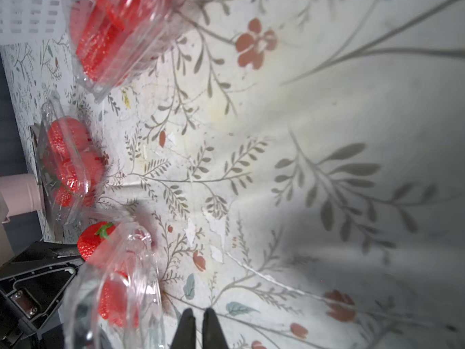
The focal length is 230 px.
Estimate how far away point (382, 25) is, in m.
0.068
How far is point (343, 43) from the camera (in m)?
0.075
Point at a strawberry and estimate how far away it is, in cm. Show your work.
Position in the image: (100, 230)
Edge pixels: (79, 252), (106, 222)
Apparent span = √((106 − 79)² + (252 − 222)²) = 40 px
True span ≈ 3.4 cm
Distance = focal length × true span / apparent span = 230 × 3.4 / 40 = 19.6 cm
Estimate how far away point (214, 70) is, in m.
0.115
